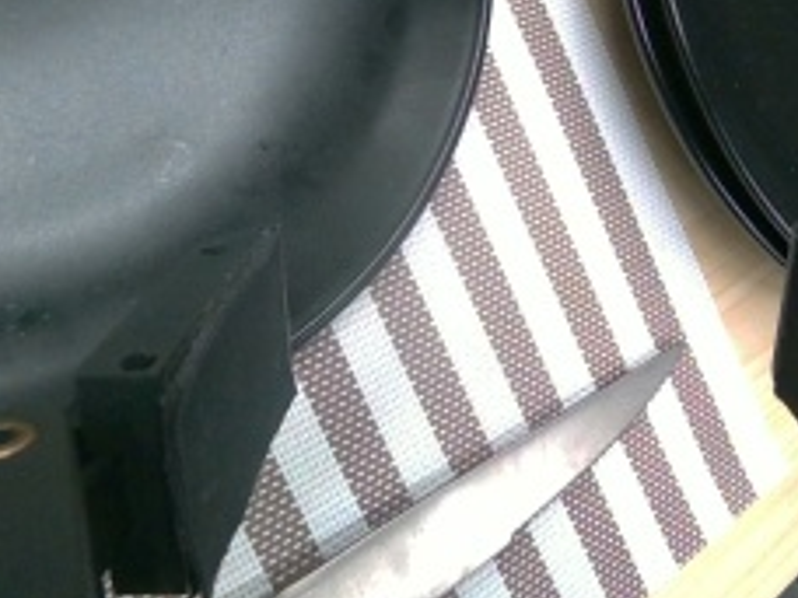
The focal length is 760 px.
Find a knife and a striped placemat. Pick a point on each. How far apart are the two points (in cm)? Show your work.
Knife: at (446, 536), depth ≈ 17.0 cm
Striped placemat: at (537, 288), depth ≈ 19.3 cm
Gap across the image ≈ 5.9 cm
Depth gap = 19.3 − 17.0 = 2.3 cm
Straight-line distance = √(gap across the image² + depth gap²) = √(5.9² + 2.3²) = 6.3 cm
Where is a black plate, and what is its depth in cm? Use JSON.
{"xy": [99, 26], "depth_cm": 14.6}
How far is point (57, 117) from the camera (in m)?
0.140
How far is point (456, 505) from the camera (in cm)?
17.2
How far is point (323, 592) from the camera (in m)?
0.157
